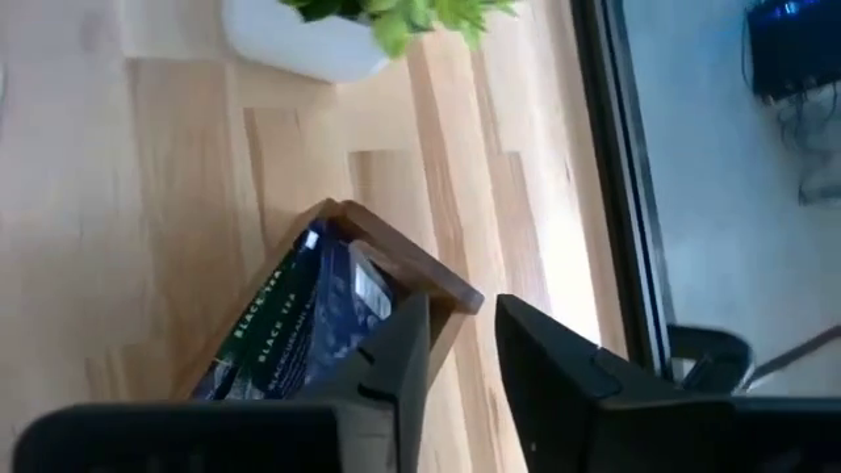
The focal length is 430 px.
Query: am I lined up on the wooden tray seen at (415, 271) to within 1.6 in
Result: Yes
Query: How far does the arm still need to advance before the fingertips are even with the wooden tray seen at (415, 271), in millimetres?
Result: 40 mm
